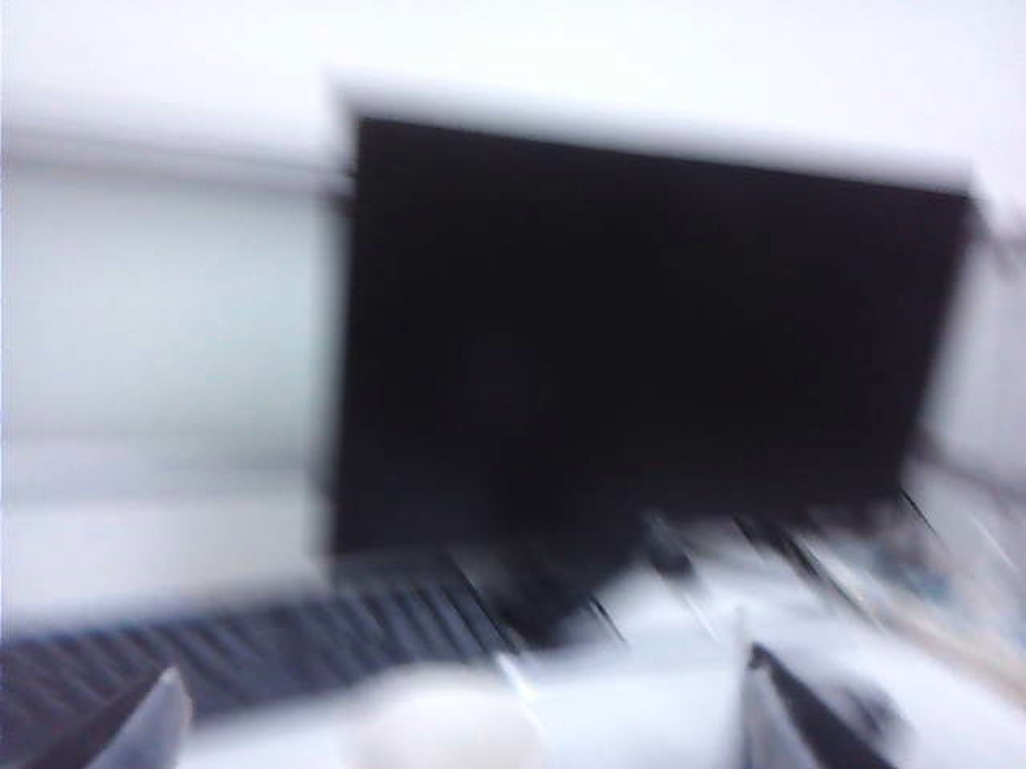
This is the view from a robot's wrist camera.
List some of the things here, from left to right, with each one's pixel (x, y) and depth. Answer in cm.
- black keyboard: [255, 654], 48.2 cm
- white round object: [424, 716], 33.3 cm
- black computer monitor: [541, 335], 49.9 cm

